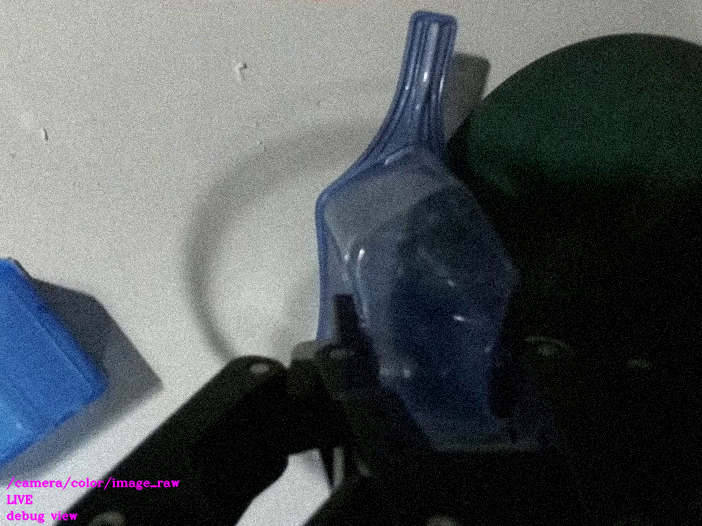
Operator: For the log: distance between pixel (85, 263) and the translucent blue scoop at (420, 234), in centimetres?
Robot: 12.4
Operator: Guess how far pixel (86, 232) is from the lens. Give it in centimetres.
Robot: 19.3
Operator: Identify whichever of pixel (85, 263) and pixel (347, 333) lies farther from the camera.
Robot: pixel (85, 263)
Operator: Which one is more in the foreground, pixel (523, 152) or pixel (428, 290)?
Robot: pixel (428, 290)
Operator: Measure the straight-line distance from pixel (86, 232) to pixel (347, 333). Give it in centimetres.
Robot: 11.5
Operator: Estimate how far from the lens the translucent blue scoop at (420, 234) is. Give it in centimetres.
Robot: 16.1
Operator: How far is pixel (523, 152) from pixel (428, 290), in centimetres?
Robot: 10.9
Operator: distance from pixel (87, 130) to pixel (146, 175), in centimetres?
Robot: 2.6
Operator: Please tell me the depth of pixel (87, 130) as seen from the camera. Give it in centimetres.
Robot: 19.1
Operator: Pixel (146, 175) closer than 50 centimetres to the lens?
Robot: yes
